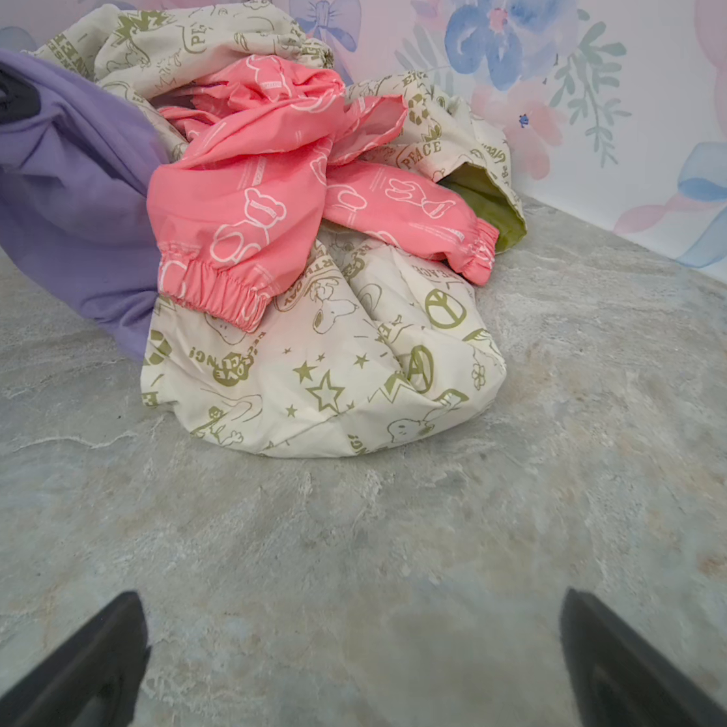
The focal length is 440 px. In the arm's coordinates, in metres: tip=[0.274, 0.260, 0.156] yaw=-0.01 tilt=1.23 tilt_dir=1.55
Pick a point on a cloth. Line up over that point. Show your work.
Cloth: at (73, 161)
Where the gripper would land: (334, 718)
Error right in the picture ~ -0.162 m
Error up in the picture ~ 0.231 m
Picture right, in the arm's axes = (cos(yaw), sin(yaw)) = (cos(-0.01), sin(-0.01)) = (1.000, -0.010)
Picture up, in the arm's axes = (-sin(yaw), cos(yaw)) = (0.010, 1.000)
Move = error right * picture right + error up * picture up = -0.162 * (1.000, -0.010) + 0.231 * (0.010, 1.000) = (-0.160, 0.233) m
New position = tip + move = (0.274, 0.260) + (-0.160, 0.233) = (0.114, 0.493) m
Length of the move = sqrt((-0.160)**2 + 0.233**2) = 0.283 m
Lined up before the move (within 0.02 m)? 0.283 >= 0.02, so no
